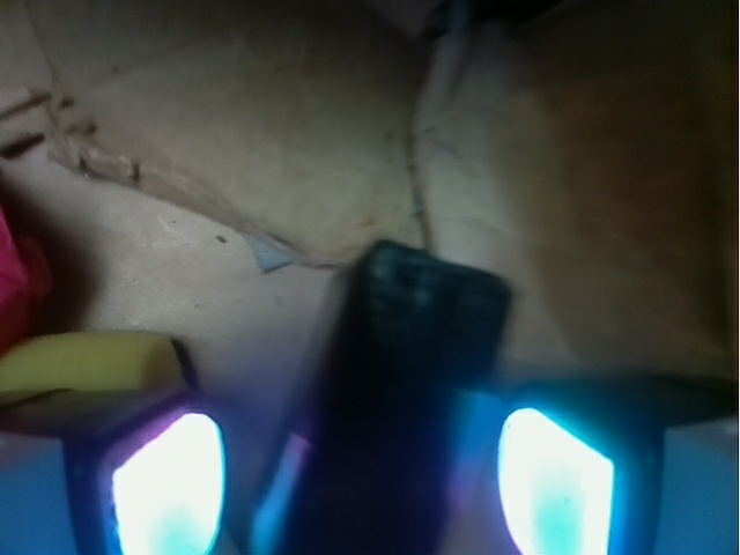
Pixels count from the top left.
Is the spot at pixel x=103, y=98 less than 34 millimetres away from where the picture was taken?
No.
Are the camera and the spot at pixel x=630, y=237 separated by more than 30 millimetres?
Yes.
Next: the spot at pixel x=591, y=121 or the spot at pixel x=436, y=170, which is closer to the camera?
The spot at pixel x=591, y=121.
How far into the scene is the spot at pixel x=202, y=123, counting from the camera?
78 millimetres.
